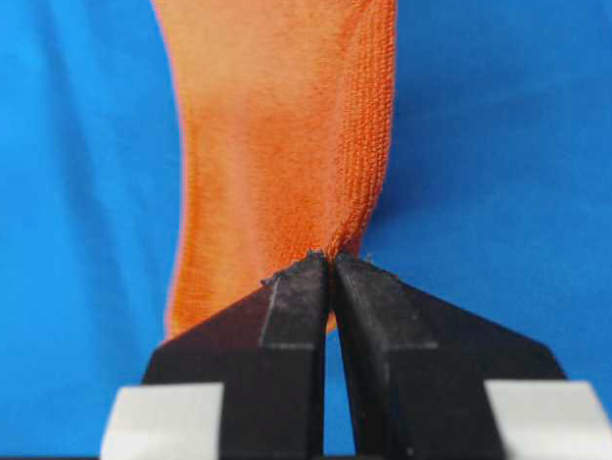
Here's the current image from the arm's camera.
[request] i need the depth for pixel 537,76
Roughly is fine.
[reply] 313 millimeters
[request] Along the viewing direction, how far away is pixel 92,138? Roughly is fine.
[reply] 328 millimeters
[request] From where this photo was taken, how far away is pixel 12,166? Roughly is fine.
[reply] 331 millimeters
